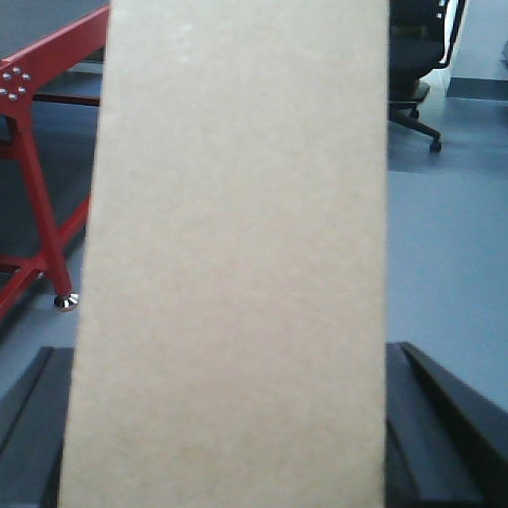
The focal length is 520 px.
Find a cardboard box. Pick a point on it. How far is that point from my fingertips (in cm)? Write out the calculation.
Where the fingertips would meet: at (217, 367), depth ≈ 12.0 cm
Cardboard box: at (239, 266), depth ≈ 8.9 cm
Ahead = object depth - fingertip depth = 8.9 - 12.0 = -3.1 cm
Right of the fingertips ≈ 0.4 cm
Down from the fingertips ≈ -2.5 cm
Straight-line distance = √(ahead² + right² + down²) = √((-3.1)² + 0.4² + (-2.5)²) = 4.0 cm
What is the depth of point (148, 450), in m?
0.08
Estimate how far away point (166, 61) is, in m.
0.09
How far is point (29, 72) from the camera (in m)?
1.13
